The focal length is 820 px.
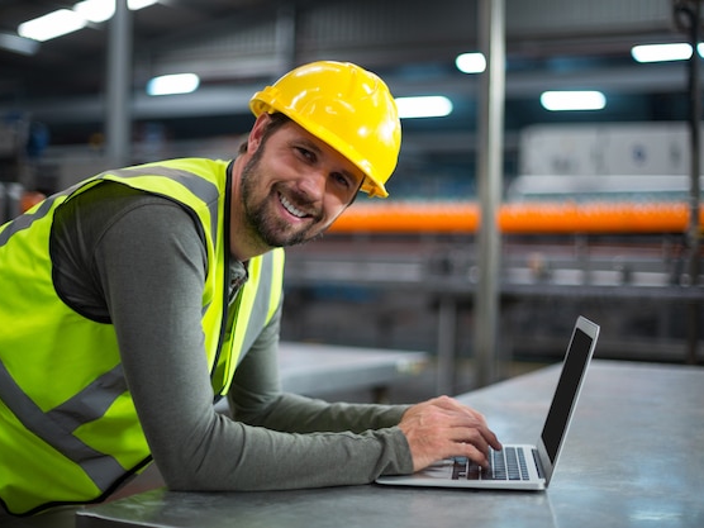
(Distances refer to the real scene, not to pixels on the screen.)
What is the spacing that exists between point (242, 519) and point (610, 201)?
6.32 metres

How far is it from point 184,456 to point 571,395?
513 mm

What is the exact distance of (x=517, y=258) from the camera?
7078 mm

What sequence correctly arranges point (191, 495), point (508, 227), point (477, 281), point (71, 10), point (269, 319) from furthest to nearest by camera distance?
point (71, 10) → point (508, 227) → point (477, 281) → point (269, 319) → point (191, 495)

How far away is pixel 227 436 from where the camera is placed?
3.46 feet

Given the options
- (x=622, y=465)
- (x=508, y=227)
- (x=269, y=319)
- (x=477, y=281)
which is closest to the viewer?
(x=622, y=465)

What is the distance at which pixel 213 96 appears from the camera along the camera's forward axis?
12.4 m

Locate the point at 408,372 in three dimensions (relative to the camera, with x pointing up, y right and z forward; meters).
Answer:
(-0.46, 0.24, 3.50)

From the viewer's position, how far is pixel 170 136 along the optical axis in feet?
48.7

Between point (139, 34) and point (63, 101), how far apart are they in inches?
112

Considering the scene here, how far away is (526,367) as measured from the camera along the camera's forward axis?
7.71 meters

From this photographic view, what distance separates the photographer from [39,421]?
1221 millimetres

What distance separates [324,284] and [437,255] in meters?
1.09

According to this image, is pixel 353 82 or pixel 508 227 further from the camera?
pixel 508 227

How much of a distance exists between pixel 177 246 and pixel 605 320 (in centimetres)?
654

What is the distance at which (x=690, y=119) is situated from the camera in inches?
147

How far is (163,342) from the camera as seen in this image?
3.39 ft

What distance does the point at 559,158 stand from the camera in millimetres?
6484

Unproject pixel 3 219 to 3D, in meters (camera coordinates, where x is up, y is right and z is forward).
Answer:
(0.23, -1.78, 4.25)

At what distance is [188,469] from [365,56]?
31.0 feet

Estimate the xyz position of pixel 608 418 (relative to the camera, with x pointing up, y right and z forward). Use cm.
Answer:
(-31, 51, 164)
